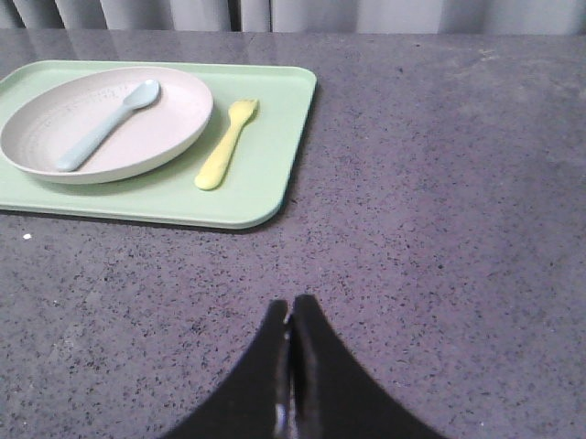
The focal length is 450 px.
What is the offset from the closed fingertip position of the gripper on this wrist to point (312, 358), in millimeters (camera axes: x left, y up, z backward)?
(-1, 4, 33)

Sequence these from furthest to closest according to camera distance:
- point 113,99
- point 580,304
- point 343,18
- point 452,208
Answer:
point 343,18
point 113,99
point 452,208
point 580,304

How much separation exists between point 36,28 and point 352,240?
0.64 meters

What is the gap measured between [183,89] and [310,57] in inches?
6.90

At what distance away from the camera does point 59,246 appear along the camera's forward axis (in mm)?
347

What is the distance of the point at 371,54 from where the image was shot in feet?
1.87

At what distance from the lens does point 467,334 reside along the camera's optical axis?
27.2cm

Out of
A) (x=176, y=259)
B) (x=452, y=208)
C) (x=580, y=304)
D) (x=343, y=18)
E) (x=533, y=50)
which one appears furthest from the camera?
(x=343, y=18)

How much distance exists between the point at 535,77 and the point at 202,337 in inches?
17.71

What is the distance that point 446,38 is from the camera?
591mm

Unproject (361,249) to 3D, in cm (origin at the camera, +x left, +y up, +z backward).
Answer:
(-5.2, -2.9, -32.7)

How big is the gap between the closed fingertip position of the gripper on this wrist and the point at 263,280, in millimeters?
196

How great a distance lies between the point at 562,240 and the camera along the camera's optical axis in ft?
1.05

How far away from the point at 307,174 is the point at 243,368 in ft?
1.05

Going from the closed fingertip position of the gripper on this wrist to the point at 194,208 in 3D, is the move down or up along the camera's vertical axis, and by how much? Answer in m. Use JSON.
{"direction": "up", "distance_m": 0.032}

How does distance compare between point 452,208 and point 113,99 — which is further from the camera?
point 113,99

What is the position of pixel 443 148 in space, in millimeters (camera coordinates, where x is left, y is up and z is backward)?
(-140, 55, -412)

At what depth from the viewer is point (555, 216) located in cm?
34.0

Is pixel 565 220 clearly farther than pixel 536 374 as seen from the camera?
Yes

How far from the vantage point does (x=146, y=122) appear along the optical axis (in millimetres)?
466

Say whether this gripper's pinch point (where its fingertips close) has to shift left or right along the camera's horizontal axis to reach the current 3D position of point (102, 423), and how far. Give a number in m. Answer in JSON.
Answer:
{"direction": "left", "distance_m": 0.104}

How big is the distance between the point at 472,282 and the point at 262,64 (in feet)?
1.26

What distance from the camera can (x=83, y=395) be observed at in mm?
257

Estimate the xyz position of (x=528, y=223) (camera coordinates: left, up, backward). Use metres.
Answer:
(-0.177, -0.011, -0.336)

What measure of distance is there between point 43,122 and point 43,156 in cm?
6.1

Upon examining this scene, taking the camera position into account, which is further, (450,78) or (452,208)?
(450,78)

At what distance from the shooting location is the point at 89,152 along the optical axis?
420 millimetres
